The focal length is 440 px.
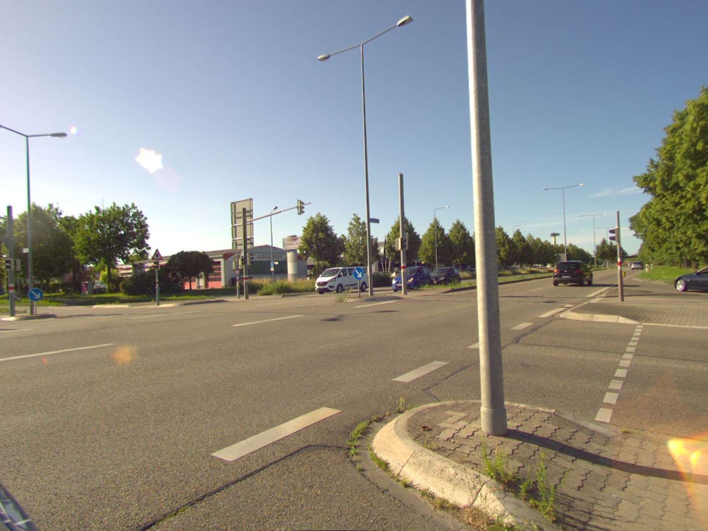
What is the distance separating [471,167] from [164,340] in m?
8.88

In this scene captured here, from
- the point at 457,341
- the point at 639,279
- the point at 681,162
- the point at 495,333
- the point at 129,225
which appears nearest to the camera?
the point at 457,341

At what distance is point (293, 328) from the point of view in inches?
465

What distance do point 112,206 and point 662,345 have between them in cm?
5520

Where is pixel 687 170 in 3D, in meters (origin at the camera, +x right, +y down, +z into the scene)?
(20.93, -5.83, 28.52)

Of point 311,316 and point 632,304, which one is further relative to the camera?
point 632,304

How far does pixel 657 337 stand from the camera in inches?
368

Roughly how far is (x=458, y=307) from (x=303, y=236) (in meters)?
34.6

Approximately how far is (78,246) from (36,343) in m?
46.6

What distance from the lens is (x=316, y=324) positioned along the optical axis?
41.1ft

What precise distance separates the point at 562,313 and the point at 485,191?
481 inches

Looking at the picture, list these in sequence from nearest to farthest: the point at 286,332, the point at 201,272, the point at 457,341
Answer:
1. the point at 457,341
2. the point at 286,332
3. the point at 201,272

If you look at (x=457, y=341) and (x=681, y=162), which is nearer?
(x=457, y=341)

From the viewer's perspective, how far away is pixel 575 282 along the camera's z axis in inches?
1118

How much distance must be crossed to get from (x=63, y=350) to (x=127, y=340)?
4.59ft

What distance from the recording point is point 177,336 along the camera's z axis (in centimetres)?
1071

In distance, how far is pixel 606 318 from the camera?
1187cm

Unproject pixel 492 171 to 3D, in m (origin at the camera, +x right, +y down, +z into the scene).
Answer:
(1.08, -0.72, 3.50)

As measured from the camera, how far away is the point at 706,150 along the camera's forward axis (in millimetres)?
27859

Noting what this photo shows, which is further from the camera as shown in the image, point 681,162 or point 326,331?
point 681,162

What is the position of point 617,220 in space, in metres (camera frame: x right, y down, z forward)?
(10.45, -1.74, 17.95)

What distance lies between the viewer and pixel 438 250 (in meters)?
75.4

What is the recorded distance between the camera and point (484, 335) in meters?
10.2
